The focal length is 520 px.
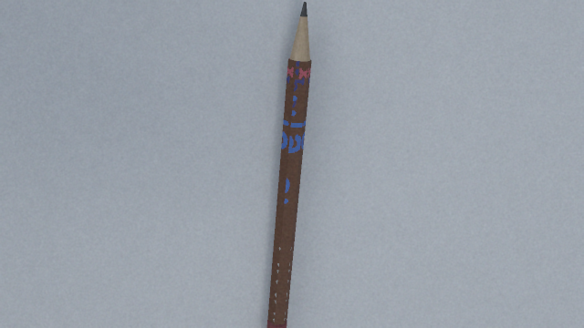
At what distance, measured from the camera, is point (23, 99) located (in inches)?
6.48

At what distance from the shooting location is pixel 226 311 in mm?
209

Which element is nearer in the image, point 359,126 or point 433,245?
point 359,126

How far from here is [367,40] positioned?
0.589ft

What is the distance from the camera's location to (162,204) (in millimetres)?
187

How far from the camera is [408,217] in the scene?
0.210 m

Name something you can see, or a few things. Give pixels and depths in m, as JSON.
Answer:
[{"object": "pencil", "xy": [289, 173], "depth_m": 0.184}]

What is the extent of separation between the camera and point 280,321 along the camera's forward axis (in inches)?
8.15

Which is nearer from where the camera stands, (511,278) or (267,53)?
(267,53)

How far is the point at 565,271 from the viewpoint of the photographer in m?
0.237

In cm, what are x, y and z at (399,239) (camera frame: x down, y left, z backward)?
(3.1, -4.4, -21.3)

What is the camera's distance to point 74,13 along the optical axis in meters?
0.158

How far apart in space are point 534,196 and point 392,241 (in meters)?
0.063

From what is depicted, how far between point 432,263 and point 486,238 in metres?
0.026

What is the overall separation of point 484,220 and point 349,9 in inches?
4.19

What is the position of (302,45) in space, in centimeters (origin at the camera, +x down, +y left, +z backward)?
(-3.9, -0.3, -16.9)

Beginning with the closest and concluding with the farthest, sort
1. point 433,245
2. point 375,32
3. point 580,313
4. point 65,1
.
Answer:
point 65,1 → point 375,32 → point 433,245 → point 580,313

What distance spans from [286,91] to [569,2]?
10.9 cm
